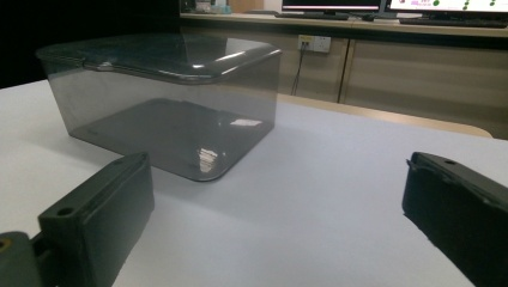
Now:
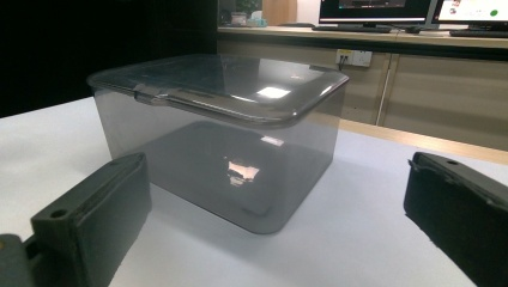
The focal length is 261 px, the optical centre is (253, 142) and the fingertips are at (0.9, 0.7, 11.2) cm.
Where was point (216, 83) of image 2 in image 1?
[157, 52]
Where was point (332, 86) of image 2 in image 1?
[265, 55]
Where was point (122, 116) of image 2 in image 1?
[74, 88]
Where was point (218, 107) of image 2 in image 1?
[156, 69]
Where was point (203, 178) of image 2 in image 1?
[150, 138]
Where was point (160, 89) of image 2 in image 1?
[106, 58]
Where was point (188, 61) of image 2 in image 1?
[138, 38]
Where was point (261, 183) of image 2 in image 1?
[199, 136]
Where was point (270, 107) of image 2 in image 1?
[201, 67]
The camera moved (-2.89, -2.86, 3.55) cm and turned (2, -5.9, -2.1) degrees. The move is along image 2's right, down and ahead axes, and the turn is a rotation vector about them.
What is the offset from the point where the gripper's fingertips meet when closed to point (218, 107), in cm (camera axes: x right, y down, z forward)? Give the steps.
In image 1: (156, 69)
Lens distortion: small
Without the rotation = (156, 69) rotated by (-2, 5.9, 2.1) degrees = (189, 78)
Parallax in x = 189 - 218 = -29 px
Pixels from centre = 189 - 253 = -64 px
Depth = (focal length · move right - pixels from centre · move ahead) / parallax = (261 · (-2.89) - (-64) · 3.55) / (-29) = (-754.29 - (-227.2)) / (-29) = -527.09 / (-29) = 18.2 cm
Right of the camera = (x - centre x) · depth / focal length = (218 - 253) · 18.2 / 261 = -2.4 cm
Down from the camera = (y - centre y) · depth / focal length = (107 - 142) · 18.2 / 261 = -2.4 cm
Offset = (right, down, depth) - fingertips = (-2.4, -2.4, 18.2) - (0.9, 0.7, 11.2) = (-3.3, -3.1, 7.0) cm
Would closing now pinch that exact spot? no
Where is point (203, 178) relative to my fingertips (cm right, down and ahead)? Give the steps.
In image 1: (150, 138)
Lens distortion: small
Without the rotation = (150, 138) rotated by (-2, 5.9, 2.1) degrees = (180, 144)
Parallax in y = 144 - 178 = -34 px
Pixels from centre = 144 - 142 = 2 px
Depth = (focal length · move down - pixels from centre · move ahead) / parallax = (261 · (-2.86) - 2 · 3.55) / (-34) = (-746.46 - 7.1) / (-34) = -753.56 / (-34) = 22.2 cm
Right of the camera = (x - centre x) · depth / focal length = (203 - 253) · 22.2 / 261 = -4.3 cm
Down from the camera = (y - centre y) · depth / focal length = (178 - 142) · 22.2 / 261 = 3.1 cm
Offset = (right, down, depth) - fingertips = (-4.3, 3.1, 22.2) - (0.9, 0.7, 11.2) = (-5.2, 2.4, 11.0) cm
Would closing now pinch that exact spot? no
